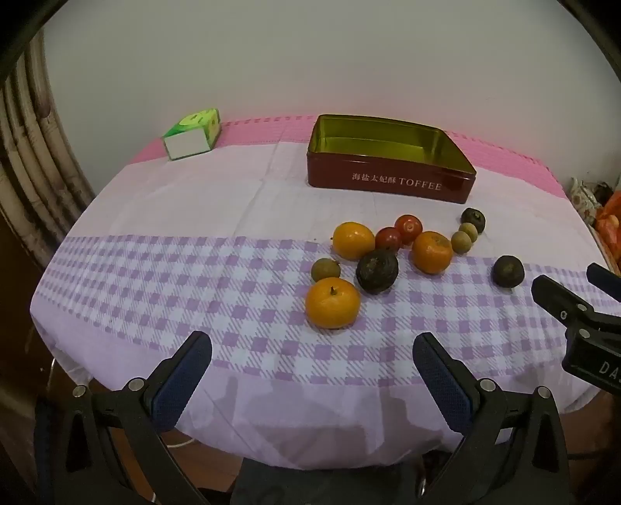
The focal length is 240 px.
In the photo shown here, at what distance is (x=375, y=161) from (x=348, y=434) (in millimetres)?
275

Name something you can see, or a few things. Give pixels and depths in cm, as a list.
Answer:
- open red toffee tin (390, 159): 25.5 cm

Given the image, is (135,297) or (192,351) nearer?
(192,351)

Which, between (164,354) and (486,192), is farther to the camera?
(486,192)

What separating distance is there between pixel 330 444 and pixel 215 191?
1.071 feet

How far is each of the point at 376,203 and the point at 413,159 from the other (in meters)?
0.17

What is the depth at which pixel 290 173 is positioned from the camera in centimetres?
33.1

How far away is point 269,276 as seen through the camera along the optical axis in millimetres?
219

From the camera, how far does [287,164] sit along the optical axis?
347mm

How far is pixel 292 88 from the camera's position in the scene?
442mm

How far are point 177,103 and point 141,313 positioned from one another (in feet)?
1.89

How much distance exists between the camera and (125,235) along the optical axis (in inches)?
10.47

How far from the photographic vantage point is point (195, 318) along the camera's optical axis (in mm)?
192

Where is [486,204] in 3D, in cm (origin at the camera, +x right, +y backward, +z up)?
(26.7, -28.4, 8.8)

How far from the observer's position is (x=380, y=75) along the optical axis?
1.275 feet

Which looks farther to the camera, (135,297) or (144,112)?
(144,112)

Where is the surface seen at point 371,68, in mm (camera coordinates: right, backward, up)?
(131, -379, 420)

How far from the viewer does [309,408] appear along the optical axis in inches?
5.73
